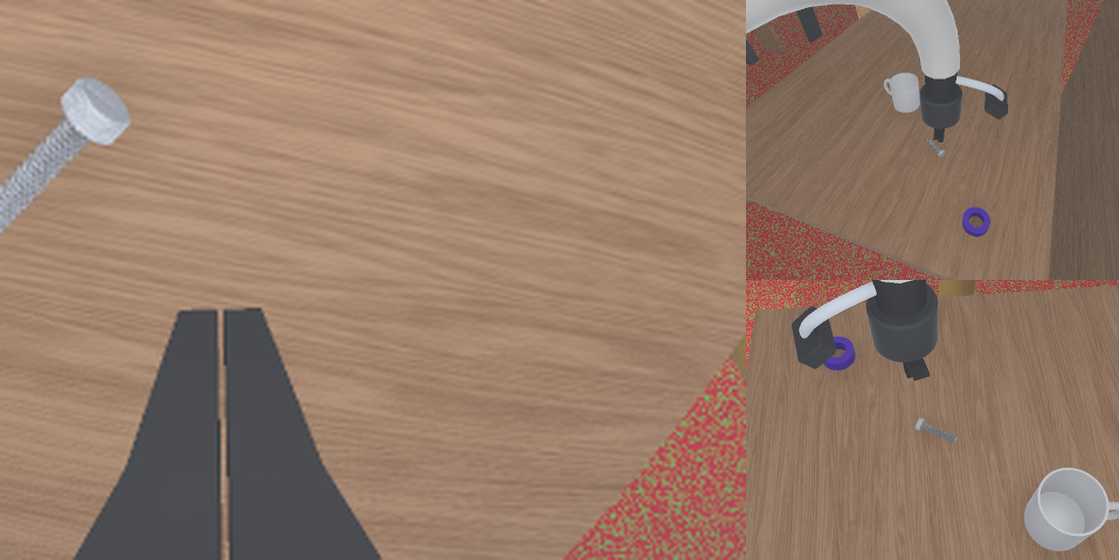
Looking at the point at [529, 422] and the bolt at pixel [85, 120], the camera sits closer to the bolt at pixel [85, 120].
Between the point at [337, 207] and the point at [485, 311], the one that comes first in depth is the point at [337, 207].
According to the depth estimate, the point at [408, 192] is 0.254m from the camera.
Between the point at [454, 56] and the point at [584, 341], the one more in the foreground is the point at [454, 56].
